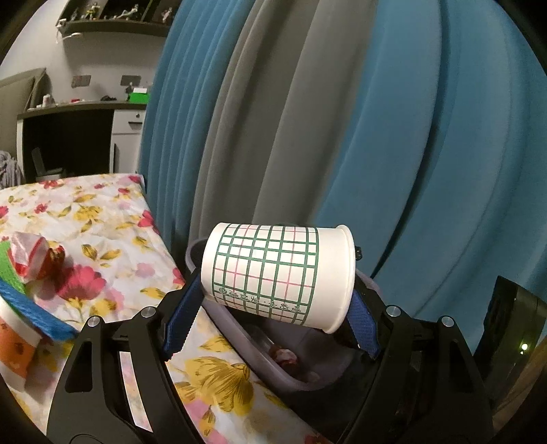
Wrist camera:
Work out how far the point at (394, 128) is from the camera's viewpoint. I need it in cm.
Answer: 24.3 cm
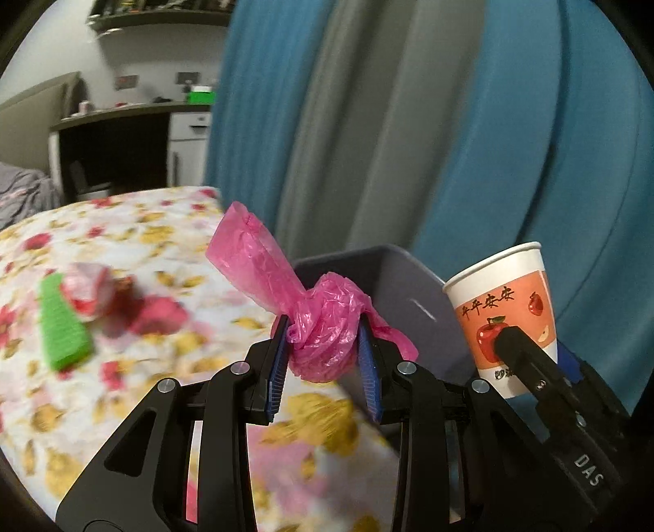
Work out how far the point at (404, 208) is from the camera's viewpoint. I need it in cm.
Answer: 38.0 cm
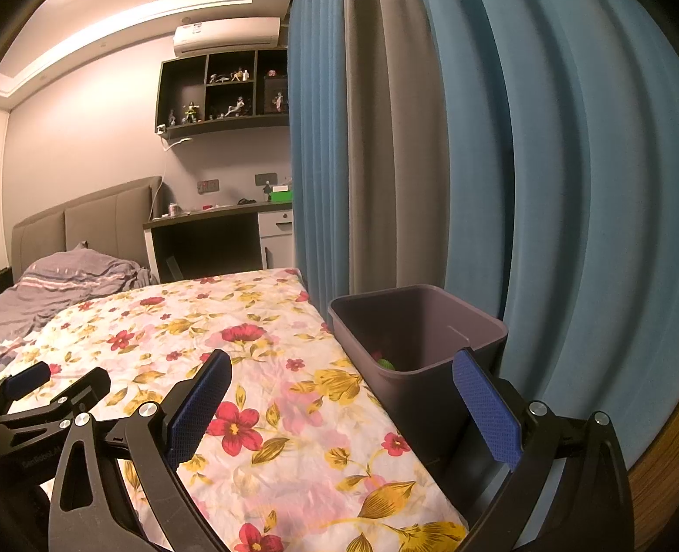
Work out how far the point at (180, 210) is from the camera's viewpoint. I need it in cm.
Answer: 166.4 cm
